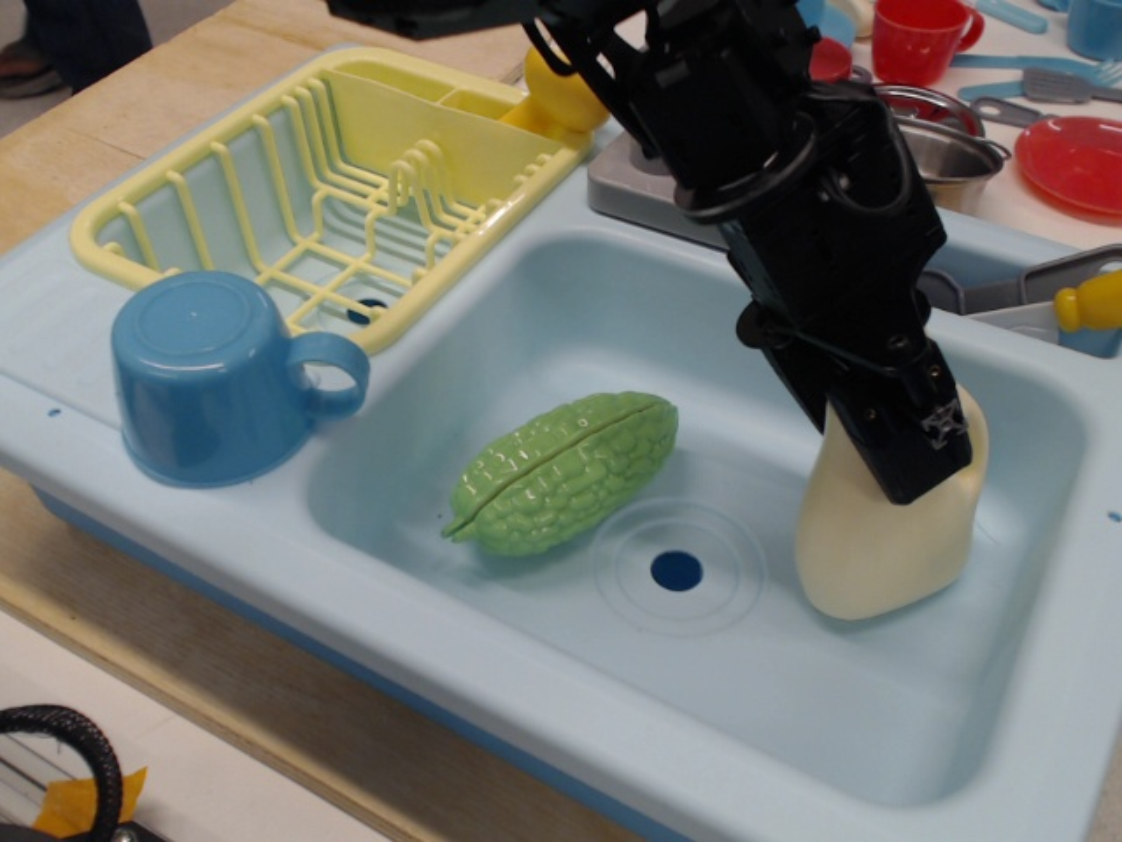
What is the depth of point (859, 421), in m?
0.28
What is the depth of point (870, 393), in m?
0.27
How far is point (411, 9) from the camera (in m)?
0.21
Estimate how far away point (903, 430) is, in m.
0.28
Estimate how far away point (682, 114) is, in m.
0.25
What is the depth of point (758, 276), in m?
0.28
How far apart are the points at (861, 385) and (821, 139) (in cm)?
6.3
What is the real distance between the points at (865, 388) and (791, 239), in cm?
4.3
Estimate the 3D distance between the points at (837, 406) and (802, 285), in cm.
3.5
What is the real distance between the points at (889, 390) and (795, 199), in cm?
5.5
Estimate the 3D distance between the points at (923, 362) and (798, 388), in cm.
8.1
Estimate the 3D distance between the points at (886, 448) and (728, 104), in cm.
10.0
